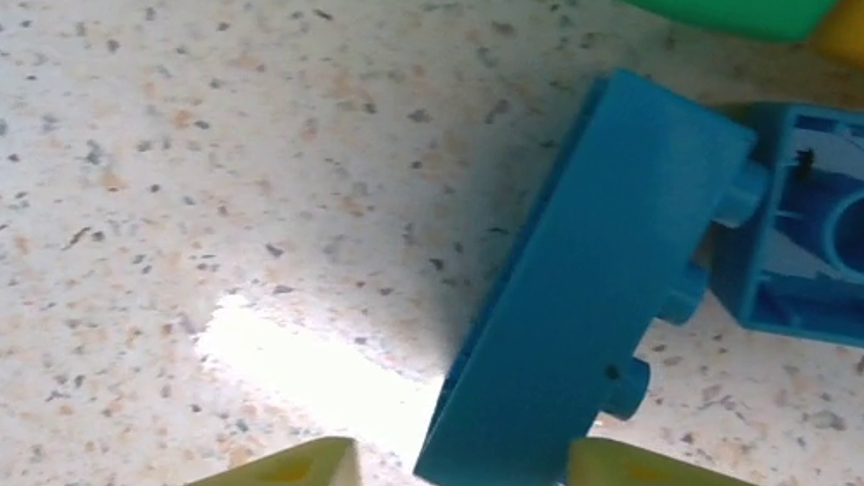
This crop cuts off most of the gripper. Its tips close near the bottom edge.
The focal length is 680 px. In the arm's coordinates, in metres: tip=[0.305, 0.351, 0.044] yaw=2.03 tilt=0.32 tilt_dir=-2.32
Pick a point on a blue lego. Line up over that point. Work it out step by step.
Blue lego: pixel (651, 168)
Going straight down, the gripper lands at: (465, 449)
Offset right in the picture ≈ 0.024 m
Offset up in the picture ≈ 0.041 m
Picture right, in the arm's axes = (cos(yaw), sin(yaw)) = (cos(2.03), sin(2.03)) = (-0.443, 0.896)
Picture up, in the arm's axes = (-sin(yaw), cos(yaw)) = (-0.896, -0.443)
Move = offset right × picture right + offset up × picture up = 0.024 × (-0.443, 0.896) + 0.041 × (-0.896, -0.443) = (-0.047, 0.003) m
Goal = tip + move = (0.305, 0.351) + (-0.047, 0.003) = (0.258, 0.354) m
Distance to move = √((-0.047)² + 0.003²) = 0.047 m
Lined up before the move (within 0.02 m)? 0.047 ≥ 0.02, so no
